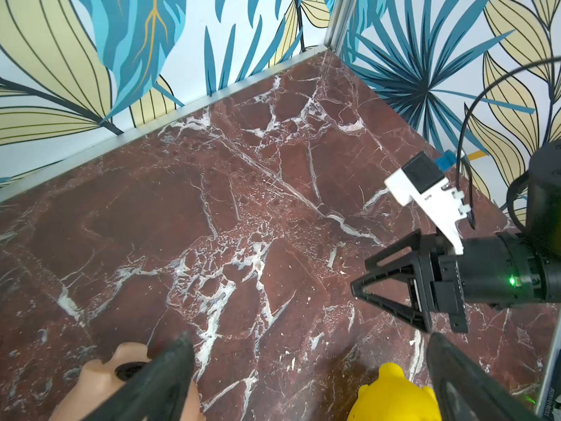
the yellow piggy bank at (396, 397) left/right of gripper = right
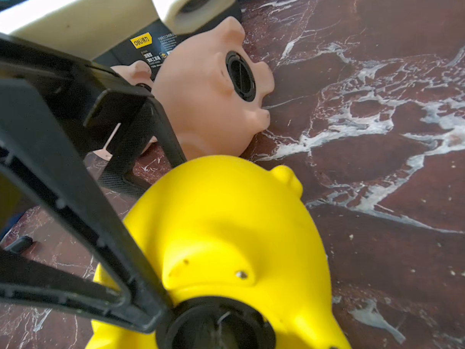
the black round plug at (254, 332) left/right of gripper = right
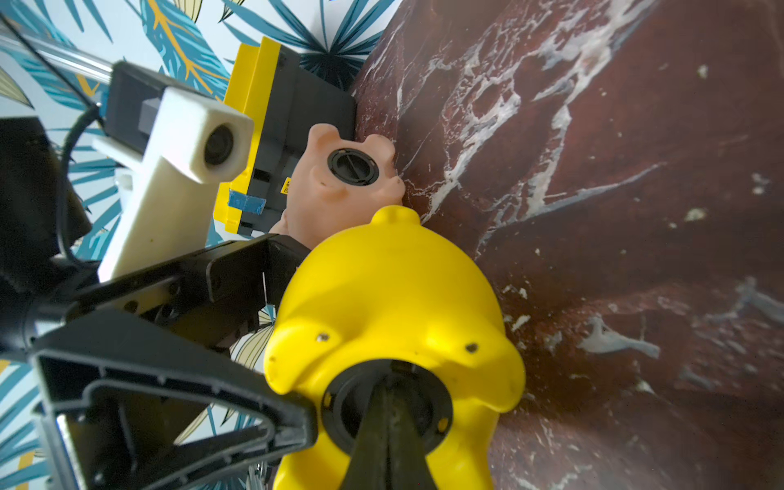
the pink piggy bank at (339, 187) left/right of gripper = left
